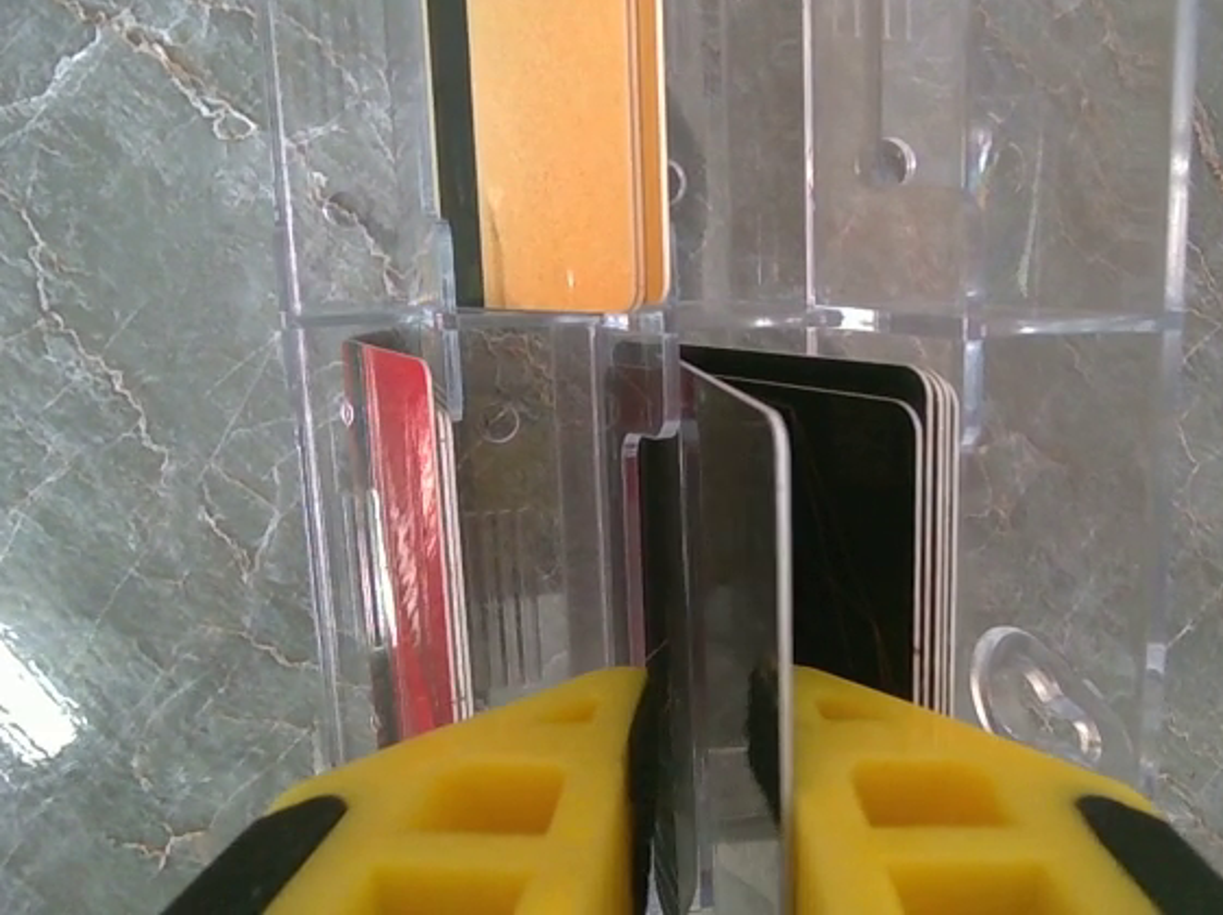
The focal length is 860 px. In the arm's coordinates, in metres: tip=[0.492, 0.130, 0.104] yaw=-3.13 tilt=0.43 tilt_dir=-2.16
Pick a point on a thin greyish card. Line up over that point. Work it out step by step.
Thin greyish card: at (731, 589)
Going straight down, the gripper lands at: (709, 705)
Offset right in the image: about 0.000 m
Offset up in the image: about 0.016 m
Image right, in the arm's axes = (cos(yaw), sin(yaw)) = (cos(-3.13), sin(-3.13)) = (-1.000, -0.012)
Image up, in the arm's axes = (-sin(yaw), cos(yaw)) = (0.012, -1.000)
Move = offset right * image right + offset up * image up = 0.000 * (-1.000, -0.012) + 0.016 * (0.012, -1.000) = (0.000, -0.016) m
Goal = tip + move = (0.492, 0.130) + (0.000, -0.016) = (0.492, 0.114) m
Length of the move = sqrt(0.000^2 + (-0.016)^2) = 0.016 m
Lined up to begin with (within 0.02 m)? 0.016 < 0.02, so yes
